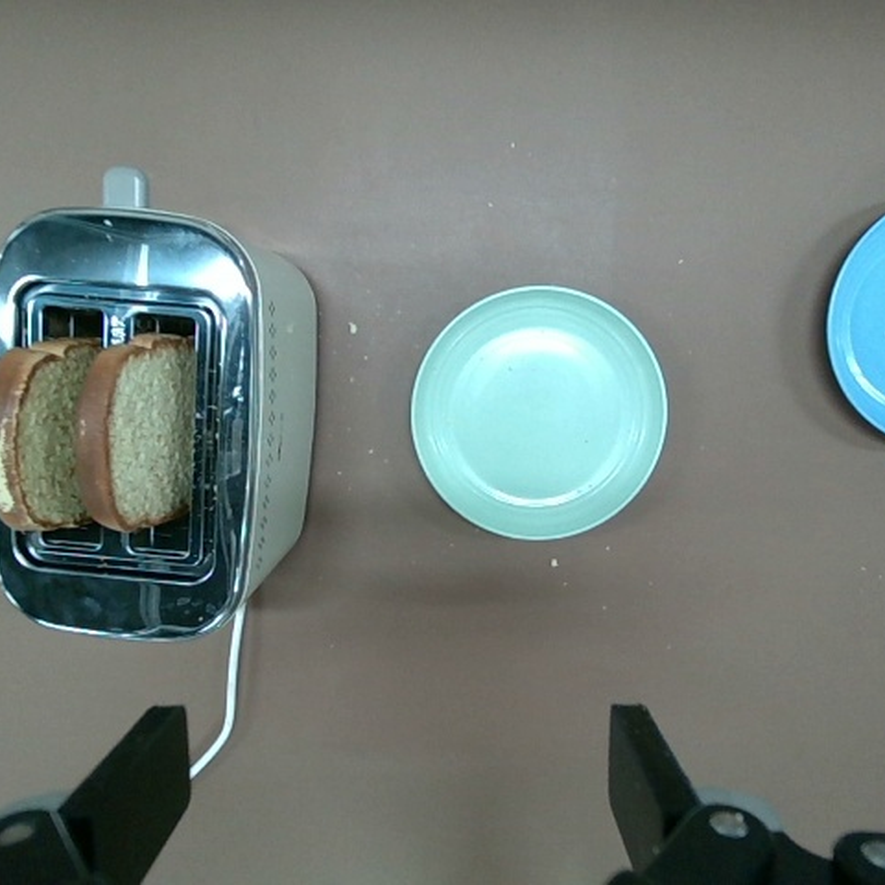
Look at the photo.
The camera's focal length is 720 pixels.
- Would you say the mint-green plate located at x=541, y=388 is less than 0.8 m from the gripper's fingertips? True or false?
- true
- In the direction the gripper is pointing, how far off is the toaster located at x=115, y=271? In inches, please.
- 9.4 in
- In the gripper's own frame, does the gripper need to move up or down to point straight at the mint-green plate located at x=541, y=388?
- up
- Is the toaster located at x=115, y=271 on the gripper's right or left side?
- left
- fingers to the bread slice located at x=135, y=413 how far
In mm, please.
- 274 mm
